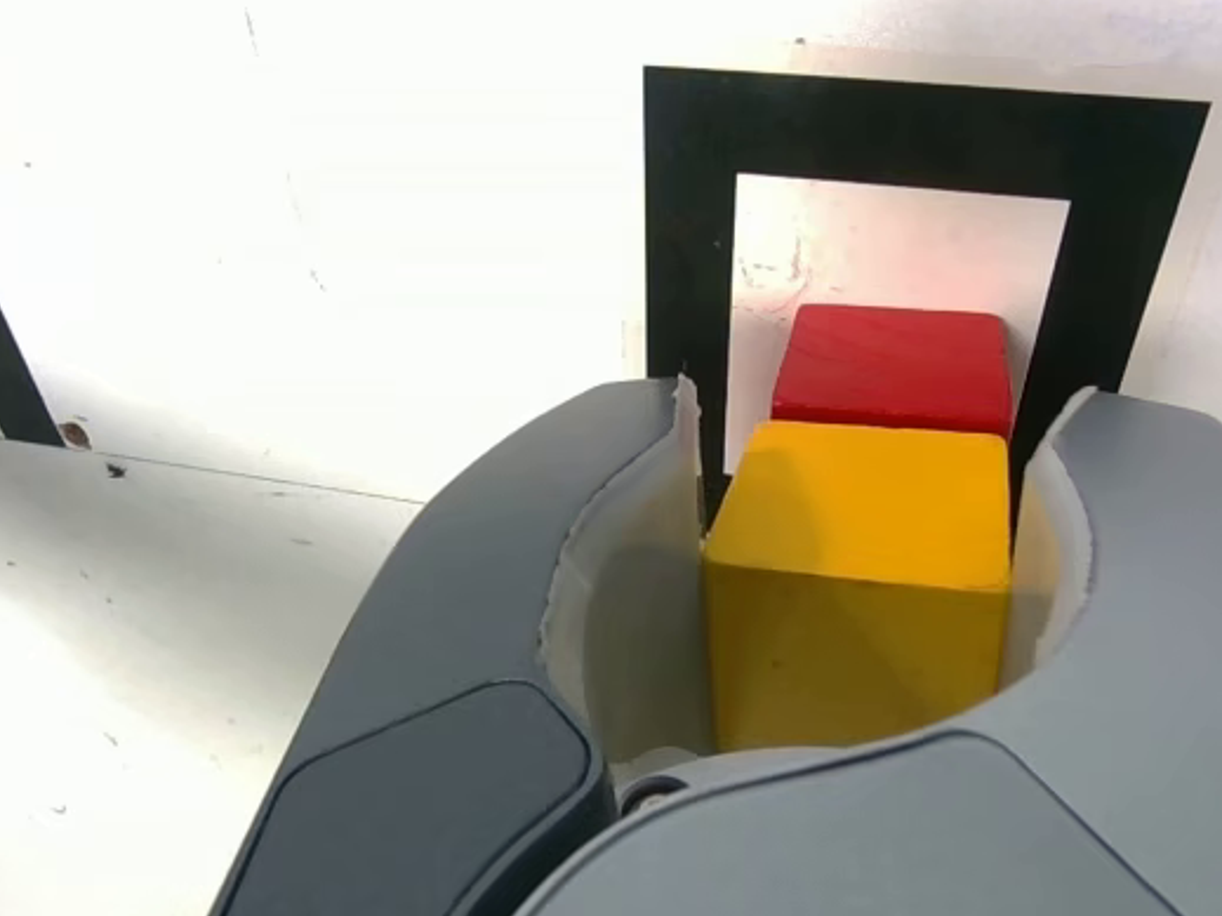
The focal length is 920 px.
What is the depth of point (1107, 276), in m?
0.17
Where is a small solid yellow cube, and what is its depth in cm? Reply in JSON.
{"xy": [855, 578], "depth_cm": 11.5}
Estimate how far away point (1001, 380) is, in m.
0.16
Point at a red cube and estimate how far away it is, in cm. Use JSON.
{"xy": [893, 363], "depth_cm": 16.3}
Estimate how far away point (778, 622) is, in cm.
12.1
